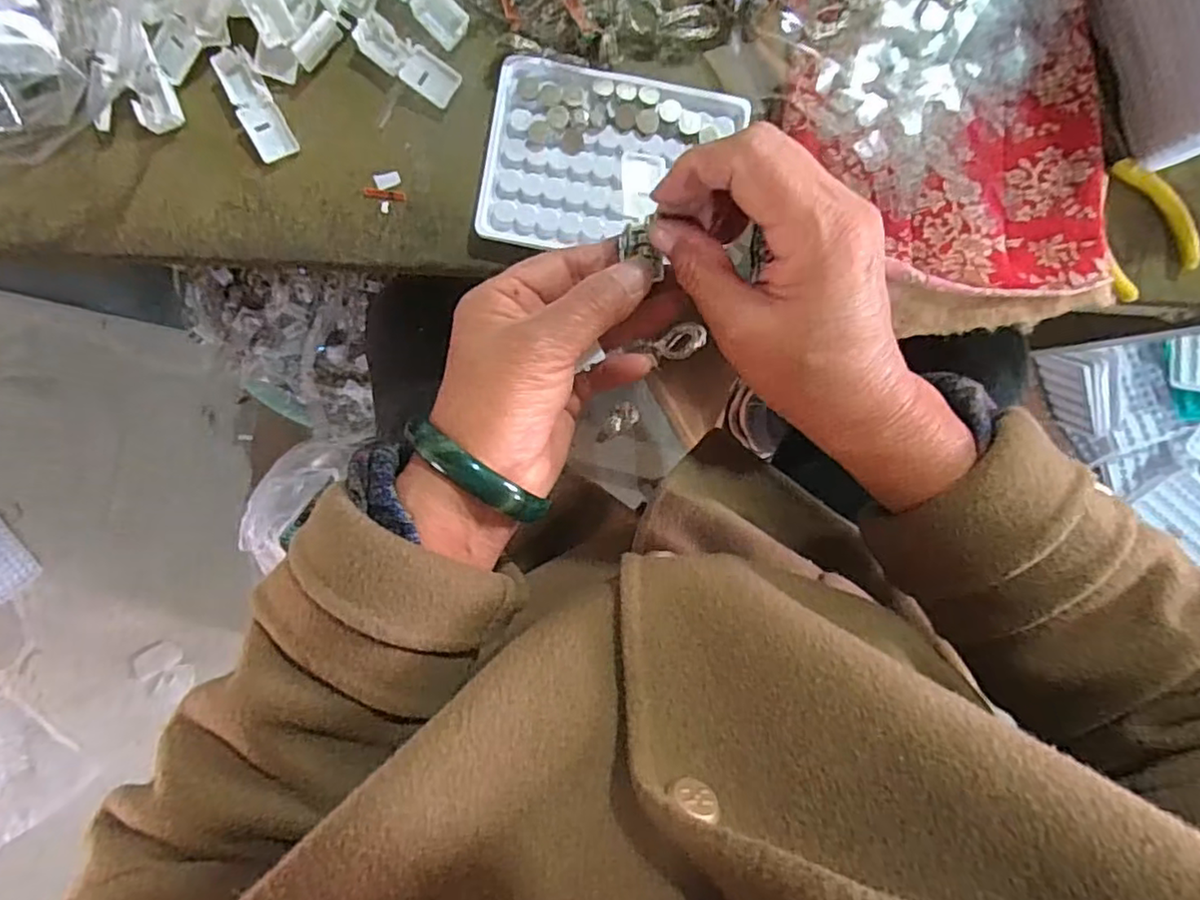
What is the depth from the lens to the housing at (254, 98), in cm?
32.3
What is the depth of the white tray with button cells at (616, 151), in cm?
32.6
